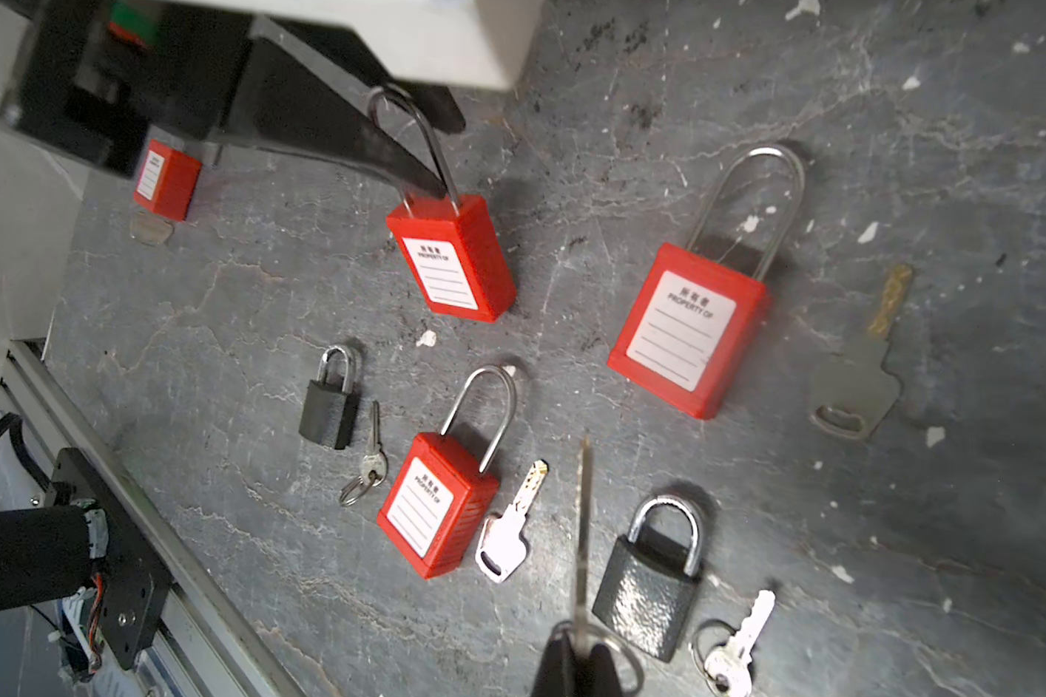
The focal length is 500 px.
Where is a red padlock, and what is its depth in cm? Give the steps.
Pixel: (698, 312)
Edges: (658, 395), (777, 144)
Span in the image = √((777 − 658)² + (395 − 144)²) = 278 px
Physical span ≈ 9.2 cm
Depth = focal length × physical span ÷ span in the image = 500 × 9.2 ÷ 278 = 16.5 cm
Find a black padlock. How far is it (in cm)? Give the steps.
Pixel: (649, 586)
Edges: (609, 556), (698, 588)
Span in the image = √((698 − 609)² + (588 − 556)²) = 95 px
Physical span ≈ 3.2 cm
Depth = focal length × physical span ÷ span in the image = 500 × 3.2 ÷ 95 = 16.8 cm
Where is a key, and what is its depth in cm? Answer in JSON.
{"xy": [501, 552], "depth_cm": 21.4}
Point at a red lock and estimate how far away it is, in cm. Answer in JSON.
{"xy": [447, 238], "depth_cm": 19.2}
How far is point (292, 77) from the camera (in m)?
0.13
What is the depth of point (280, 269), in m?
0.31
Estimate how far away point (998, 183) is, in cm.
14.5
